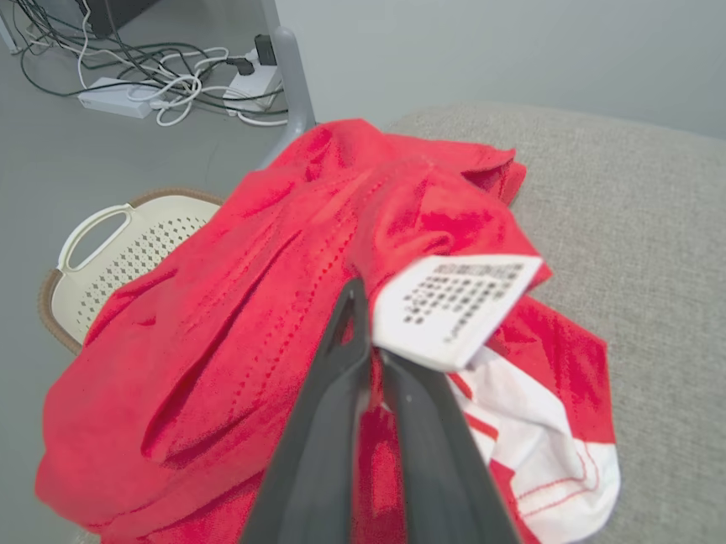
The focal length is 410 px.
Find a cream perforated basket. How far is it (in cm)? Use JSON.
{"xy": [170, 213], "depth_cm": 57.2}
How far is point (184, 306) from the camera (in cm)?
14.0
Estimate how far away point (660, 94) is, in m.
0.474
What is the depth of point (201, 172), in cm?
80.2
